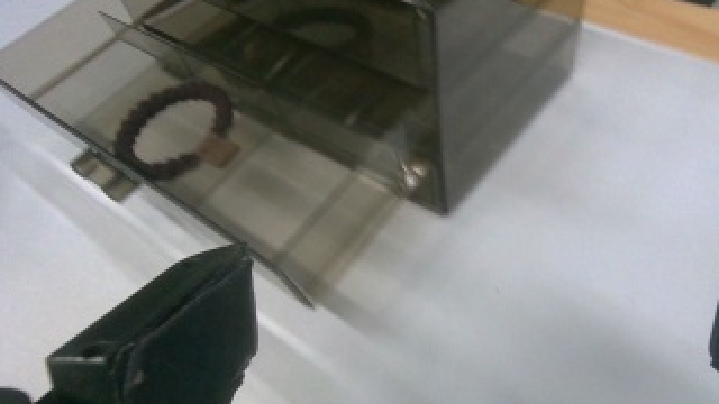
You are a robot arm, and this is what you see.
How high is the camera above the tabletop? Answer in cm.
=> The camera is at 18.4 centimeters.
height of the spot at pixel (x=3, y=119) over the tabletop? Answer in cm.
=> Its height is 0.0 centimeters.
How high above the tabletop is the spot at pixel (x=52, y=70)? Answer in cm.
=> Its height is 3.8 centimeters.
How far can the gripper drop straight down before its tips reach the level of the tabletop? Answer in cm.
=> The drop is 8.9 centimeters.
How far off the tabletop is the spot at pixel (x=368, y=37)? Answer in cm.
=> It's 8.3 centimeters up.
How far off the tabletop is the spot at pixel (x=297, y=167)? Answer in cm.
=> Its height is 0.0 centimeters.
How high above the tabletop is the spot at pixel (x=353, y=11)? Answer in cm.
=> Its height is 9.1 centimeters.
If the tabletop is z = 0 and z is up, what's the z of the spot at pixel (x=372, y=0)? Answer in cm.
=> Its height is 9.8 centimeters.
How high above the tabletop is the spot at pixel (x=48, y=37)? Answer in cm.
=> Its height is 5.2 centimeters.
